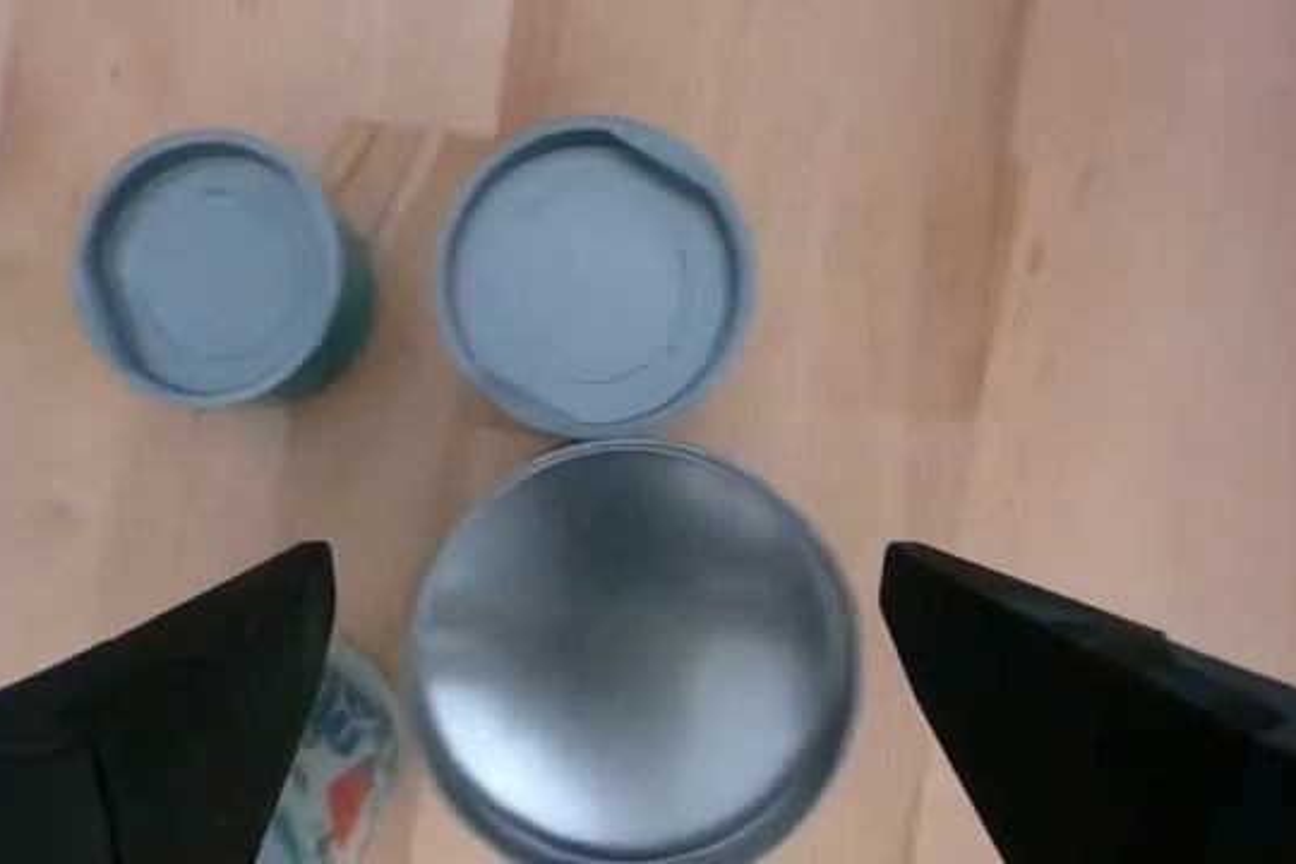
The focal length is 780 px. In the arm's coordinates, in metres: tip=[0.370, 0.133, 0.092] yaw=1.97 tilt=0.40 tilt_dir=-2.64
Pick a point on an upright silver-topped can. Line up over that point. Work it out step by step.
Upright silver-topped can: at (630, 646)
Spot straight below the gripper: (621, 565)
Gap right in the image ≈ 0.001 m
Gap up in the image ≈ -0.011 m
Image right, in the arm's axes = (cos(yaw), sin(yaw)) = (cos(1.97), sin(1.97)) = (-0.389, 0.921)
Image up, in the arm's axes = (-sin(yaw), cos(yaw)) = (-0.921, -0.389)
Move = gap right × image right + gap up × image up = 0.001 × (-0.389, 0.921) + (-0.011) × (-0.921, -0.389) = (0.010, 0.005) m
Goal = tip + move = (0.370, 0.133) + (0.010, 0.005) = (0.380, 0.138) m
Length of the move = √(0.010² + 0.005²) = 0.011 m
Already lined up (within 0.02 m)? 0.011 < 0.02, so yes
